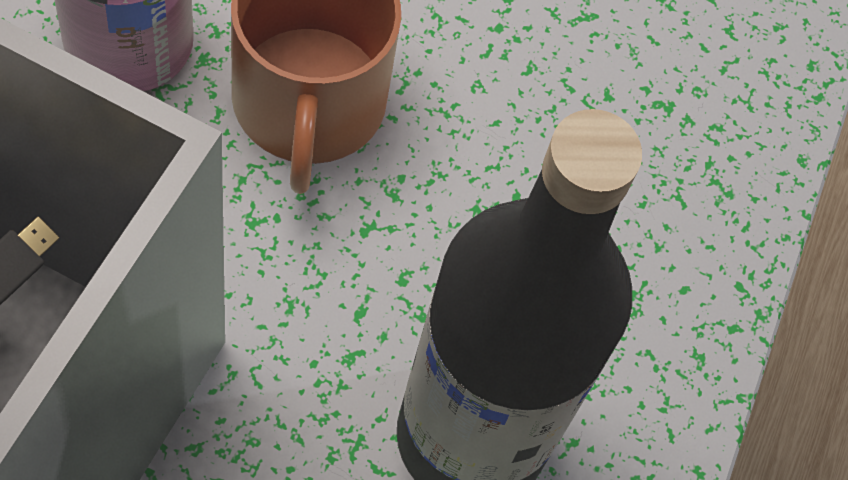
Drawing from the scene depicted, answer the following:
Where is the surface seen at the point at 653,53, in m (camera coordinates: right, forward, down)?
(0.128, 0.897, -0.104)

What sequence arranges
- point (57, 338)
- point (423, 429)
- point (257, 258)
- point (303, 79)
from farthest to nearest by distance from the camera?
1. point (257, 258)
2. point (303, 79)
3. point (423, 429)
4. point (57, 338)

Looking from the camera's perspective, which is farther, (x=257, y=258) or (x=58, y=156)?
(x=257, y=258)

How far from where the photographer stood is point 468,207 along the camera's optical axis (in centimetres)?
84.5

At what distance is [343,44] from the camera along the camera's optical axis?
2.867 feet

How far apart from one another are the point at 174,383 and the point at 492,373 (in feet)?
0.607

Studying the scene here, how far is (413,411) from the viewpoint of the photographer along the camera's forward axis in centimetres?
72.6

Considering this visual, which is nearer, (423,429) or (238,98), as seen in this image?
(423,429)

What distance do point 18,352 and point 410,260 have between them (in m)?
0.200

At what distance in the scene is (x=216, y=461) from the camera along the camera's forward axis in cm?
77.4

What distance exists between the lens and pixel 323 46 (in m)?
0.872

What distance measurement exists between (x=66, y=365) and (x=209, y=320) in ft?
0.604

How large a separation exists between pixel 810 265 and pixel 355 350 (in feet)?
3.241

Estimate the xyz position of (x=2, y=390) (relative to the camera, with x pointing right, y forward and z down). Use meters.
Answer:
(-0.203, 0.775, 0.072)

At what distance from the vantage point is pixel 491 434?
26.54 inches

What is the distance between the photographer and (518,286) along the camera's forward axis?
1.912 feet

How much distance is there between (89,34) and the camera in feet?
2.617
